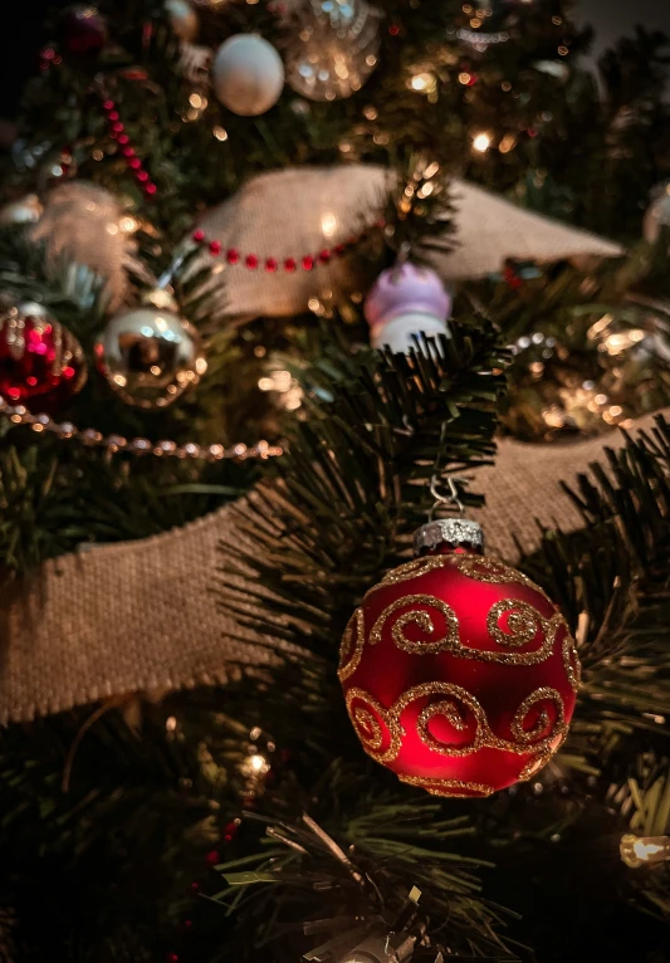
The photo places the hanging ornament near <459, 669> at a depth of 326 millimeters.
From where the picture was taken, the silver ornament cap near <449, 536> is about 359 millimeters away.
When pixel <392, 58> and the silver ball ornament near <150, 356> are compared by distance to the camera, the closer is the silver ball ornament near <150, 356>.
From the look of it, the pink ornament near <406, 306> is 512 millimeters from the camera.
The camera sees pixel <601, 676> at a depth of 380 millimeters.
